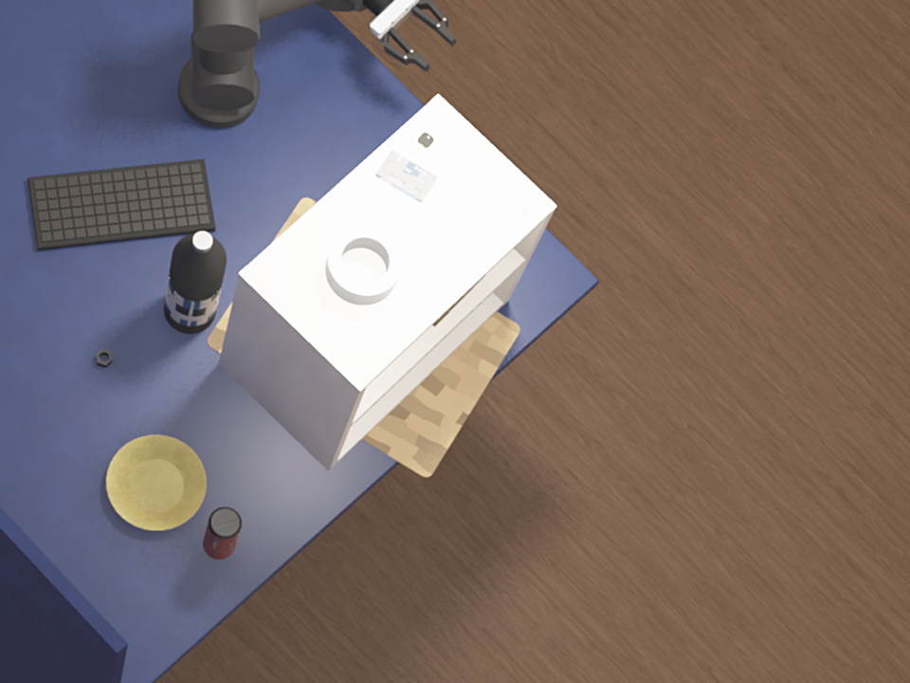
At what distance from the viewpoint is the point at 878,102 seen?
18.385 ft

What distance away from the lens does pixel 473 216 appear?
404.9 centimetres

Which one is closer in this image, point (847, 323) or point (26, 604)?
point (26, 604)

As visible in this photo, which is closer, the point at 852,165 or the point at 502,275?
the point at 502,275

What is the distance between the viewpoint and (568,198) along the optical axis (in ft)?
17.75

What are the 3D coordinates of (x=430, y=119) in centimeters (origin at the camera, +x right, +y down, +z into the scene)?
(-3.8, -34.8, 409.4)

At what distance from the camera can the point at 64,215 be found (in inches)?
172.08

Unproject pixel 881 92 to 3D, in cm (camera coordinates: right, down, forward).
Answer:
(91.9, -53.7, 561.4)

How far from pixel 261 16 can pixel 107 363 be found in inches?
24.59

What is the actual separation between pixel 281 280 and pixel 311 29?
2.520ft

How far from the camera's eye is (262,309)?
399.3 centimetres

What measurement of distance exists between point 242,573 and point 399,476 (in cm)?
95.2

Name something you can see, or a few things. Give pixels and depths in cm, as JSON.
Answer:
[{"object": "bottle", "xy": [194, 283], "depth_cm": 413.5}, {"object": "card", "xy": [406, 176], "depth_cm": 405.3}]

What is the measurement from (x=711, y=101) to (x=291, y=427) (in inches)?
64.06

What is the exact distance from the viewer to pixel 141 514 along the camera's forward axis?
422.6 centimetres

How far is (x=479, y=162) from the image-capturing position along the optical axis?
13.394 ft

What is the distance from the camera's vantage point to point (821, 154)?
5539 millimetres

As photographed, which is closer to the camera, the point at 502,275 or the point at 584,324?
the point at 502,275
